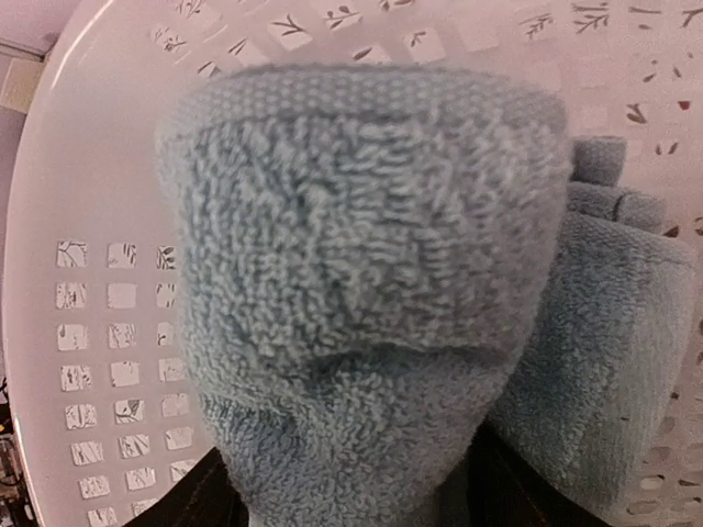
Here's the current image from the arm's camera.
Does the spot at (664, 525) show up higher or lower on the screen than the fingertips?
lower
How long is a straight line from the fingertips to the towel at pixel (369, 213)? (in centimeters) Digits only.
7.6
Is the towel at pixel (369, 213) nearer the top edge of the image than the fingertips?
yes
